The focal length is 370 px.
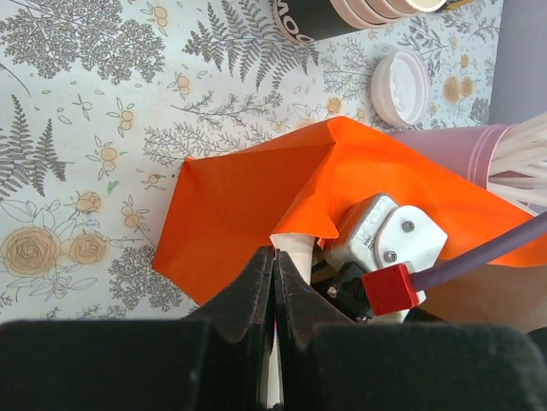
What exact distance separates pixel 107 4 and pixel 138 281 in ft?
0.776

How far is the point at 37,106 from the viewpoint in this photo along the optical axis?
11.32 inches

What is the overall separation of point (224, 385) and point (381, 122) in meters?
0.483

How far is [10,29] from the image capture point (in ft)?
0.900

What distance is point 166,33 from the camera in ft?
1.092

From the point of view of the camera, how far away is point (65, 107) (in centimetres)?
29.7

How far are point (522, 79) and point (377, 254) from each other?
0.620m

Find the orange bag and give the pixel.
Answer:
(236, 210)

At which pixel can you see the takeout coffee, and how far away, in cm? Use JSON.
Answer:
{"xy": [317, 8], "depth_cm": 32.8}

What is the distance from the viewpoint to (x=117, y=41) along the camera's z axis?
0.313m

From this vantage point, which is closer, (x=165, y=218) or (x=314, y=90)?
(x=165, y=218)

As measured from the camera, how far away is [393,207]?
181 mm

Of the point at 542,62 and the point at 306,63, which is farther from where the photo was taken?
the point at 542,62

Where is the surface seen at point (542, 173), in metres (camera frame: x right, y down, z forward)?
(0.288, -0.034, 0.392)

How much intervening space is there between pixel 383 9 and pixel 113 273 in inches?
12.30

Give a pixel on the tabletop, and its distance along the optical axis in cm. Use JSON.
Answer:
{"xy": [76, 125], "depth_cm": 30.3}

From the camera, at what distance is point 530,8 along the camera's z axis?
2.000 ft

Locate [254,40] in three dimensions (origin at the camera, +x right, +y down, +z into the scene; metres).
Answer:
(-0.020, -0.166, 0.378)

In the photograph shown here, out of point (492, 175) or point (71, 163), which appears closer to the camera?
point (71, 163)

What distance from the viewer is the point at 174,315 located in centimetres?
36.2
